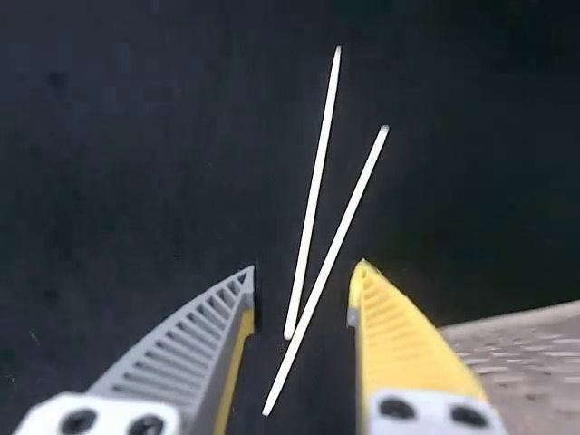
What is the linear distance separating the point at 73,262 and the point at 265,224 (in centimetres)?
11.6

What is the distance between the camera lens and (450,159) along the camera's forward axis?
0.839ft

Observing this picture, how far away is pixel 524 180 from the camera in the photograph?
0.256 m

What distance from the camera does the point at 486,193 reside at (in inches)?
10.00

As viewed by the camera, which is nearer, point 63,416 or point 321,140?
point 63,416

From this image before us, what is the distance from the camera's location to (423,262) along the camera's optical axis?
24.9 centimetres

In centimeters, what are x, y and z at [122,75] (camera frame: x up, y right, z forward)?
(8.4, -9.7, 25.6)

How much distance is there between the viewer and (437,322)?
250 millimetres

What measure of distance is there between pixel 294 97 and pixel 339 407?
188 mm

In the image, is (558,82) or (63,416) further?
(558,82)

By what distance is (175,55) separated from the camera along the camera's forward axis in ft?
0.849

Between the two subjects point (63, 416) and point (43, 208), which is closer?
point (63, 416)

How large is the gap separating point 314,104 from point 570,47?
17.3 cm

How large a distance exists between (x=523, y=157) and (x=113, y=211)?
0.831ft

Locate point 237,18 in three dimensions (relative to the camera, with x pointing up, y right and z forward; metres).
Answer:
(0.123, -0.027, 0.262)

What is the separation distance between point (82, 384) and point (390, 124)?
9.36 inches

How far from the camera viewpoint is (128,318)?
240 mm

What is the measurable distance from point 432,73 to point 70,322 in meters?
0.267

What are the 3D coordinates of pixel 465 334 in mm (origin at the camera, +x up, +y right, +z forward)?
(-72, 109, 244)

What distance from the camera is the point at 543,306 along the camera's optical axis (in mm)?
251

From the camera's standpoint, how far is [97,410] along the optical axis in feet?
0.237
